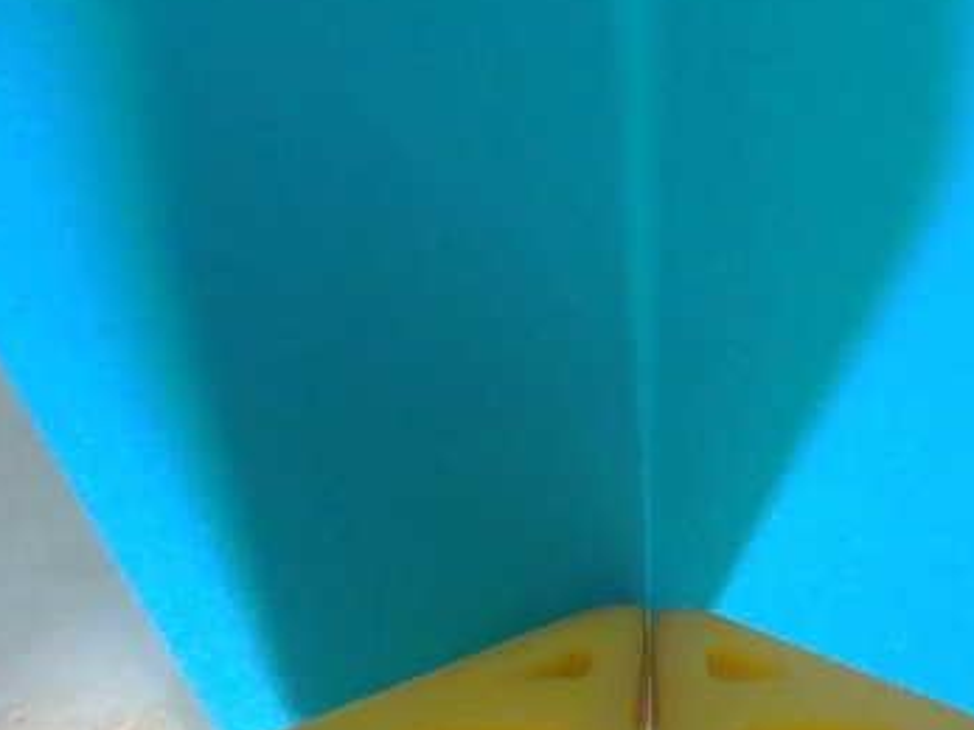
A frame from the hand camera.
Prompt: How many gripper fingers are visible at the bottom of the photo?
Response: Two fingers

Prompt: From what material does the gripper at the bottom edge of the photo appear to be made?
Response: It appears to be made of a slightly translucent plastic or rubber.

Prompt: Would moving the gripper 7 cm in its pointing direction leave it still before the spot near (x=464, y=54)?
Response: no

Prompt: What lateral offset separates the spot near (x=464, y=54) from the gripper's fingertips? Round it. Reply in plain English.
Response: 2 cm left.

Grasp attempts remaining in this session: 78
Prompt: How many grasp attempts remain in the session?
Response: 78 grasp attempts

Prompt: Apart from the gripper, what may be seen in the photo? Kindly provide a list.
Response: A blue surface, a dark shadow, a grey area

